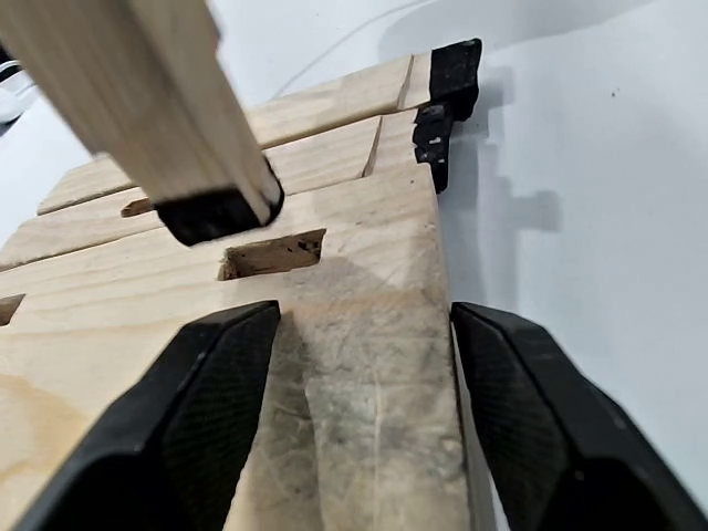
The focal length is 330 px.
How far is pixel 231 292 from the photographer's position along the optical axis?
11.1 centimetres

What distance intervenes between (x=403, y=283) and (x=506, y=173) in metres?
0.098

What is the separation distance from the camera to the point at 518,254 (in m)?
0.133

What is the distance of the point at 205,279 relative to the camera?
0.384 feet

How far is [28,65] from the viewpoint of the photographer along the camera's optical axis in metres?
0.065

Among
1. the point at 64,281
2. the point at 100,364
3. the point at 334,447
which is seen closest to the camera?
the point at 334,447

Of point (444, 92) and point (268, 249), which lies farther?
point (444, 92)

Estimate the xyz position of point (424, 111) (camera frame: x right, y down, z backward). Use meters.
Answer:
(0.028, -0.080, -0.152)

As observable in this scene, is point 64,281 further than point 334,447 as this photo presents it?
Yes

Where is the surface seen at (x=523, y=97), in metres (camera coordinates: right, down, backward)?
(0.086, -0.101, -0.177)

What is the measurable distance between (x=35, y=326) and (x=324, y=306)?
0.399ft

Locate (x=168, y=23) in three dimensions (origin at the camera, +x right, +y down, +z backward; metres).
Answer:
(-0.039, -0.054, -0.067)

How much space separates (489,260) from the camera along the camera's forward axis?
0.445ft

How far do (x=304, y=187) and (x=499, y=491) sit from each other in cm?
12.0

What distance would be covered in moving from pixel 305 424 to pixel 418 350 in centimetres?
3.4

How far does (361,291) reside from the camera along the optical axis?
3.80 inches

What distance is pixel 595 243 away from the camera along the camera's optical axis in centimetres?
12.6

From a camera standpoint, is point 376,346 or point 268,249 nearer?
point 376,346

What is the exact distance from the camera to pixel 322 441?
8.0cm

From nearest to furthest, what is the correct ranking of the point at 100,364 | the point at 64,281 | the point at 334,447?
the point at 334,447 → the point at 100,364 → the point at 64,281

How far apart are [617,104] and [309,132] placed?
0.147 m

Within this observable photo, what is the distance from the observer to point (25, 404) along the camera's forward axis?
108mm

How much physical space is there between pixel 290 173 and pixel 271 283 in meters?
0.063
